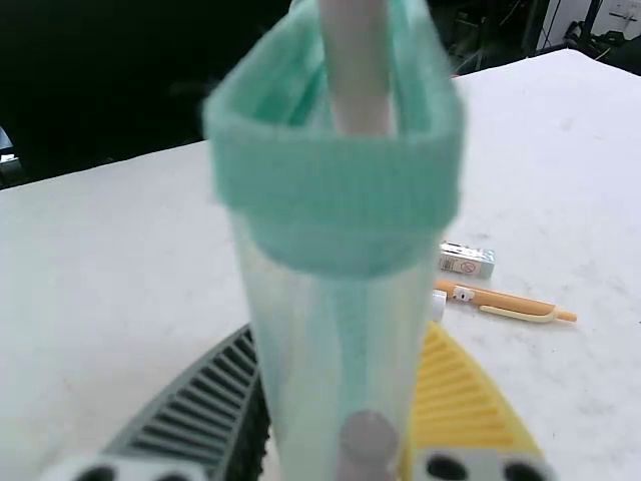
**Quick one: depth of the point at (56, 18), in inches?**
18.5 in.

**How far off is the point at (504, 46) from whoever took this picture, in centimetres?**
201.3 cm.

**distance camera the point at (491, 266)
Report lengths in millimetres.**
323 mm.

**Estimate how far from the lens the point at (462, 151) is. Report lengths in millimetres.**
454 mm.

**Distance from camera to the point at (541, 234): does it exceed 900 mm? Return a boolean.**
False

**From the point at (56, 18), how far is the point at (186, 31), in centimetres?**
14.2 cm.

